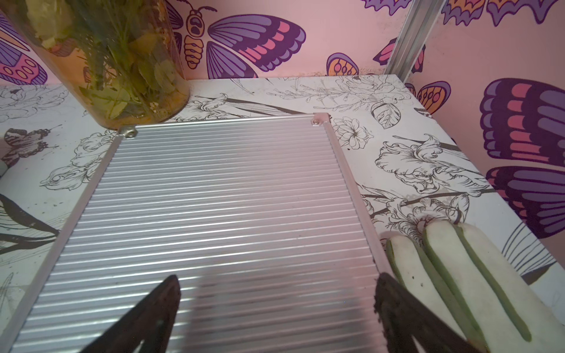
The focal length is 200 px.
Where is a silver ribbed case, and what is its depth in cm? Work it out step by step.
Pixel: (228, 204)
Endpoints: (61, 233), (375, 233)
Size in the image = 375 - 61 = 314 px
True size ≈ 20.5 cm
Depth = focal length × true size / size in the image = 200 × 20.5 / 314 = 13.1 cm
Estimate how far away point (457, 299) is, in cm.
15.8
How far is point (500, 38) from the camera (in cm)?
24.8
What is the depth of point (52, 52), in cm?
21.0
